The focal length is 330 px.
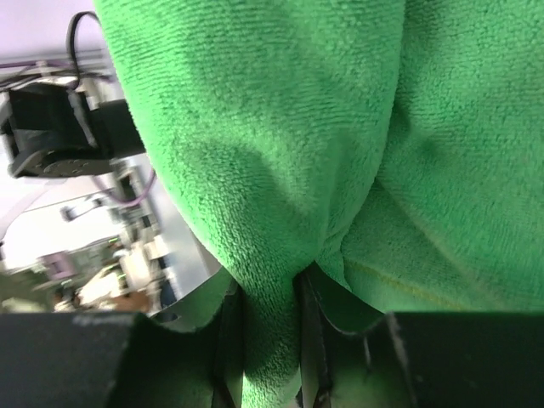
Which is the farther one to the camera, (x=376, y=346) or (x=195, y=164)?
(x=195, y=164)

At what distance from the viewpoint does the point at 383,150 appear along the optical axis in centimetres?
10.4

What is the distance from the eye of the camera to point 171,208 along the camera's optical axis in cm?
51.9

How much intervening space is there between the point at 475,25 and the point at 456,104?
1.9cm

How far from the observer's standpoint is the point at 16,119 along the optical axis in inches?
11.74

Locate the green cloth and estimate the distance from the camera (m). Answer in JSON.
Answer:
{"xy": [280, 170], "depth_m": 0.090}

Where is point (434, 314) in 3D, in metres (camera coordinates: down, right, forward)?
(0.011, 0.016, 0.033)

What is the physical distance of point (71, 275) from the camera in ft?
9.183

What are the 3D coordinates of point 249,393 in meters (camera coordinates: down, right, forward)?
(0.065, -0.009, 0.115)

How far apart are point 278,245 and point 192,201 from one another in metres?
0.027

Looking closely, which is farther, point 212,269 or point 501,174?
point 212,269

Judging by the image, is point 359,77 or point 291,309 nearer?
point 359,77

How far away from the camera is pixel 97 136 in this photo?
33.3 cm

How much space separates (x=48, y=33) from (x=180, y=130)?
66.6cm

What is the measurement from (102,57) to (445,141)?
2.379 ft

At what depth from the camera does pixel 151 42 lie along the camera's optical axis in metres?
0.082

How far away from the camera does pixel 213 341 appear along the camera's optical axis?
0.219 ft

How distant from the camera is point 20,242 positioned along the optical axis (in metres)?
2.618
